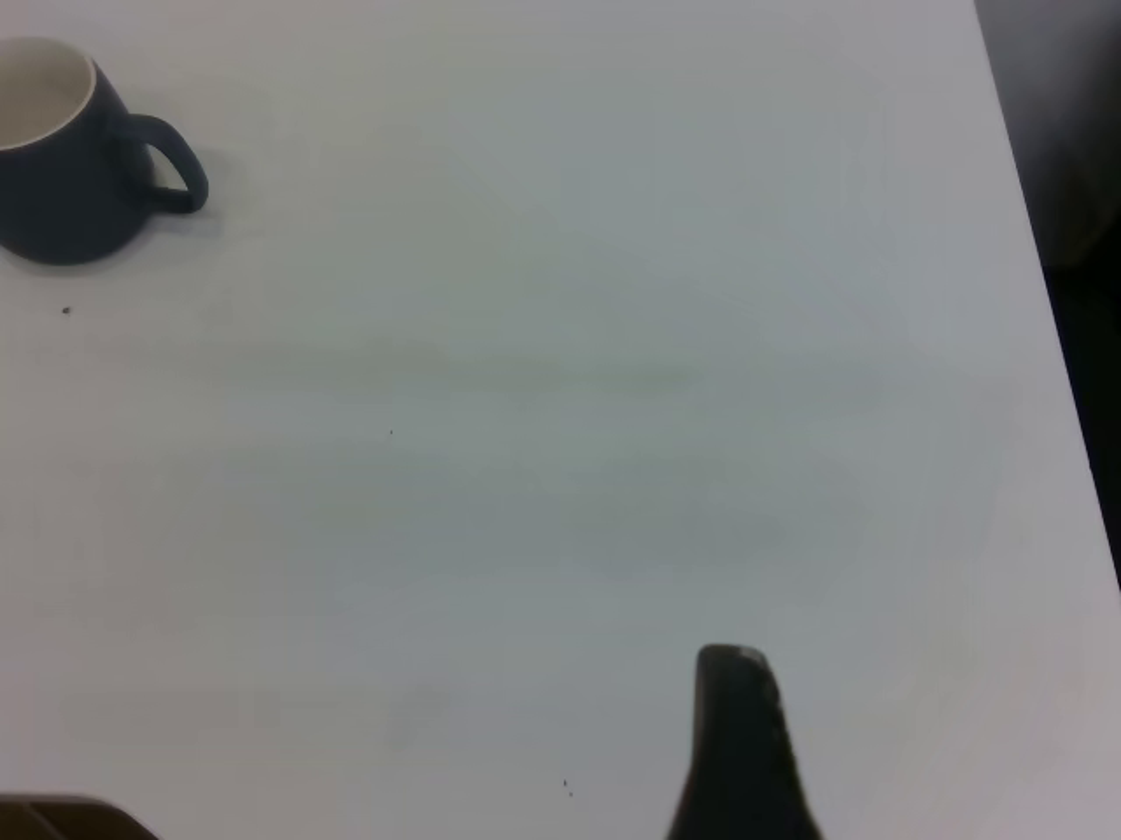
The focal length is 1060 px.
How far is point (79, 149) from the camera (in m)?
0.510
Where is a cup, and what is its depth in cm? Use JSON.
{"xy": [62, 158], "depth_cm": 50.7}
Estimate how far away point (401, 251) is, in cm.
56.8
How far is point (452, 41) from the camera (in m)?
0.639
